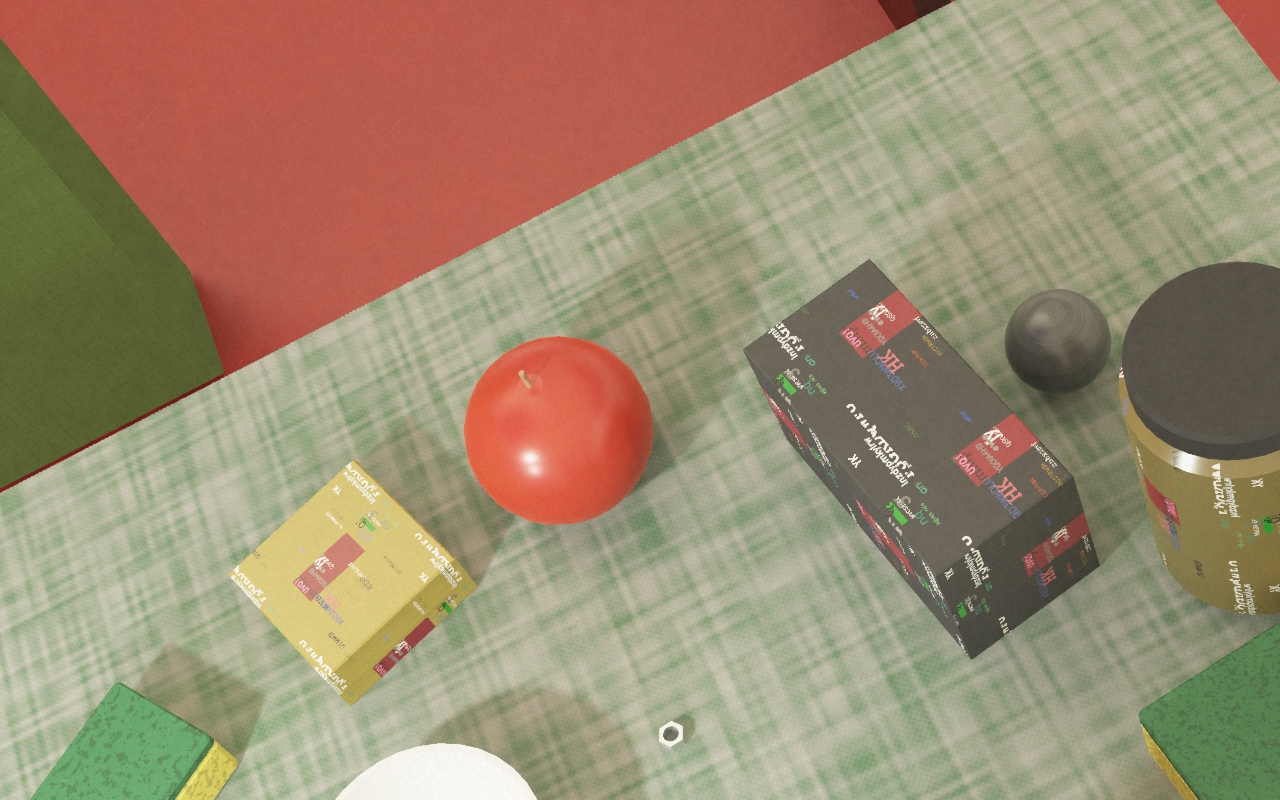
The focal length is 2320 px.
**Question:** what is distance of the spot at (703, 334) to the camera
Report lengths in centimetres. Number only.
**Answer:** 102.2

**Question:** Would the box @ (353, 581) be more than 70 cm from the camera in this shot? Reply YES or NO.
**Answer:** YES

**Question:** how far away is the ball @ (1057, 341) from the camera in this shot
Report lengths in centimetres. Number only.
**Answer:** 92.0

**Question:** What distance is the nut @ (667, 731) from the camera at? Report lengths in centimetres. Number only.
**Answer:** 92.4

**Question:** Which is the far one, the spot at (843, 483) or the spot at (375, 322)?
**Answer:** spot at (375, 322)

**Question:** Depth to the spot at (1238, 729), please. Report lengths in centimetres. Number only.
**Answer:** 82.0

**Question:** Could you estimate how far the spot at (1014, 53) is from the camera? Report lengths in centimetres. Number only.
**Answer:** 105.1

